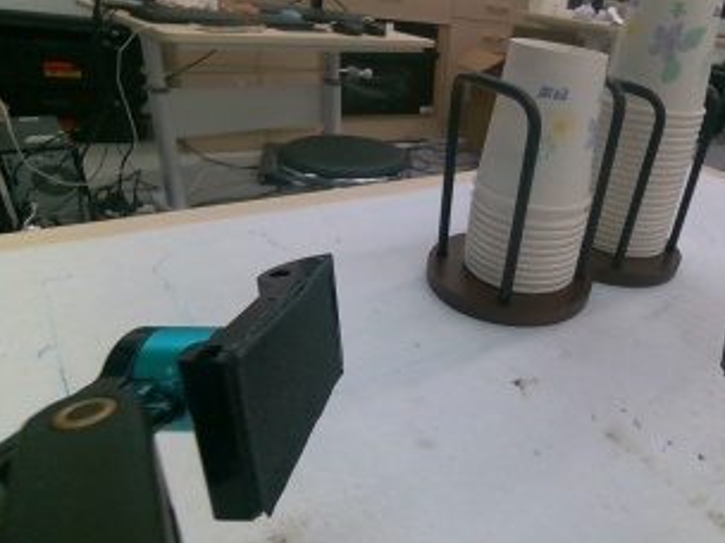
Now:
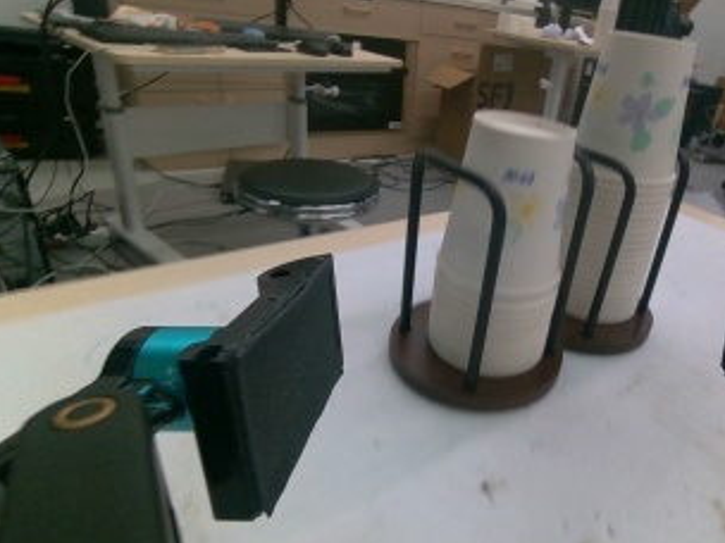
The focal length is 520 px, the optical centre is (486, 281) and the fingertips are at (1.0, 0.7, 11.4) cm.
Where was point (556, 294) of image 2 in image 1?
[587, 217]
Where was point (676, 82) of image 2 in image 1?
[706, 11]
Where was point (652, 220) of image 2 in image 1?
[681, 153]
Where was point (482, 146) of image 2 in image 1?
[519, 64]
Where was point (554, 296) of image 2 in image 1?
[585, 218]
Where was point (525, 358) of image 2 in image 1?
[557, 276]
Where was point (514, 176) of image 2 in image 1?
[548, 93]
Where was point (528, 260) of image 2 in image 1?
[561, 178]
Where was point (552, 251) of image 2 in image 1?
[583, 170]
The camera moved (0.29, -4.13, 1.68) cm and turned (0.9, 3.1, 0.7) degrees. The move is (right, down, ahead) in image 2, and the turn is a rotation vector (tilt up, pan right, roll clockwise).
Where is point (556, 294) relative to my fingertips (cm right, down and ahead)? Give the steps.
Same point in image 1: (587, 217)
Lens distortion: small
Without the rotation = (587, 217) rotated by (-0.9, -3.1, -0.7) degrees = (557, 225)
Shift in y = 225 - 294 = -69 px
Pixels from centre = 225 - 281 = -56 px
Depth = (focal length × move down - pixels from centre × move ahead) / shift = (520 × (-4.13) - (-56) × 1.68) / (-69) = (-2147.6 - (-94.08)) / (-69) = -2053.52 / (-69) = 29.8 cm
Right of the camera = (x - centre x) × depth / focal length = (556 - 486) × 29.8 / 520 = 4.0 cm
Down from the camera = (y - centre y) × depth / focal length = (294 - 281) × 29.8 / 520 = 0.7 cm
Offset = (right, down, depth) - fingertips = (4.0, 0.7, 29.8) - (1.0, 0.7, 11.4) = (3.0, 0.0, 18.4) cm
Between the fingers? no
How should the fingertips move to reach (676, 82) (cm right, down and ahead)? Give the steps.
Same point in image 1: (706, 11)
Lens distortion: small
Without the rotation = (706, 11) rotated by (-0.9, -3.1, -0.7) degrees = (669, 24)
Shift in y = 24 - 82 = -58 px
Pixels from centre = 24 - 281 = -257 px
Depth = (focal length × move down - pixels from centre × move ahead) / shift = (520 × (-4.13) - (-257) × 1.68) / (-58) = (-2147.6 - (-431.76)) / (-58) = -1715.84 / (-58) = 29.6 cm
Right of the camera = (x - centre x) × depth / focal length = (676 - 486) × 29.6 / 520 = 10.8 cm
Down from the camera = (y - centre y) × depth / focal length = (82 - 281) × 29.6 / 520 = -11.3 cm
Offset = (right, down, depth) - fingertips = (10.8, -11.3, 29.6) - (1.0, 0.7, 11.4) = (9.8, -12.0, 18.2) cm
Between the fingers? no
